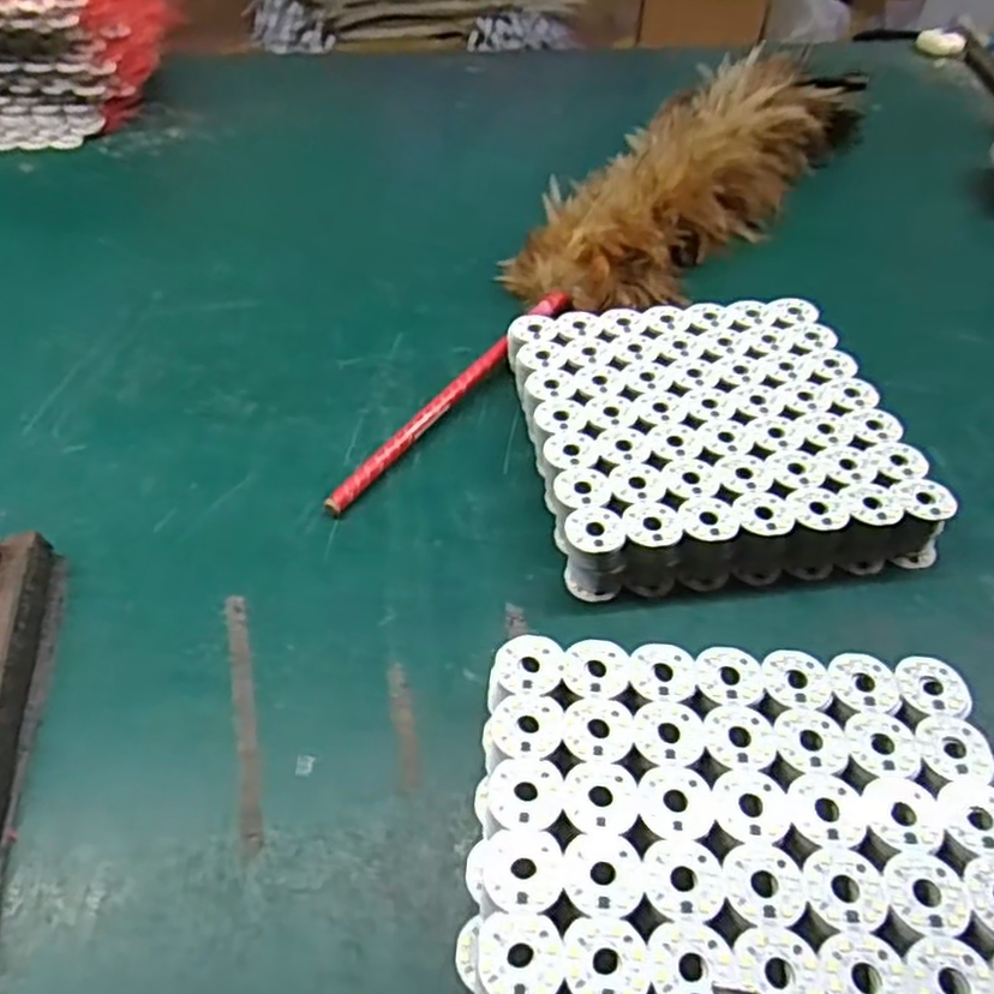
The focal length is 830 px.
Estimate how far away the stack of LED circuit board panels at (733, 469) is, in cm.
51.8
